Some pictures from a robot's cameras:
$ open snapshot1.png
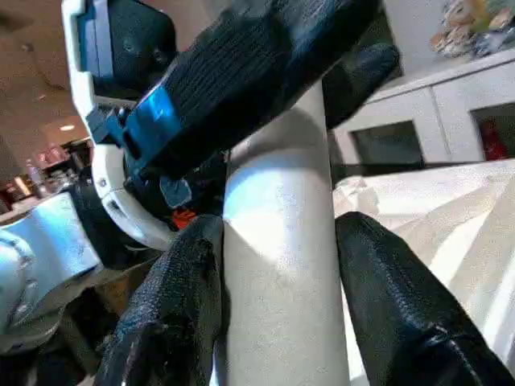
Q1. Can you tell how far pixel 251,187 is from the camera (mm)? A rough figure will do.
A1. 109

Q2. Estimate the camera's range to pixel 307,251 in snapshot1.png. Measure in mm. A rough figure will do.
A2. 97

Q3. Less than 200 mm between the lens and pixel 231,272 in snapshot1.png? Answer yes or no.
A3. Yes

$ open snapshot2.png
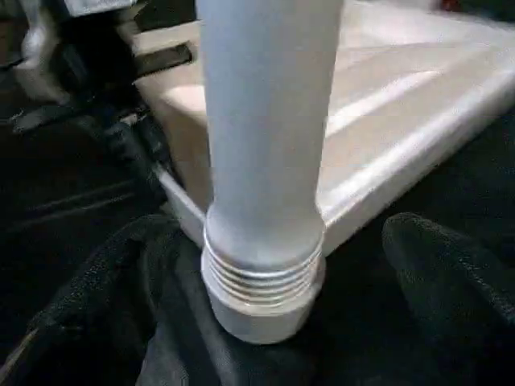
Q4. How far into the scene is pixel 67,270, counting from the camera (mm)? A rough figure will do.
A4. 202

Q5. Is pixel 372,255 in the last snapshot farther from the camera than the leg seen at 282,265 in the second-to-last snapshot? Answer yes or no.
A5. Yes

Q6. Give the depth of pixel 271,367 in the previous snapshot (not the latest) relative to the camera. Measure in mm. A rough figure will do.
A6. 85

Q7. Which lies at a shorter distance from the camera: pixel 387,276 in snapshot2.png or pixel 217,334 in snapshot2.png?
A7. pixel 217,334 in snapshot2.png

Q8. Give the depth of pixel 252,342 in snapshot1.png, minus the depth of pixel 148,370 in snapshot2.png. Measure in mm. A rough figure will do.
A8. -74

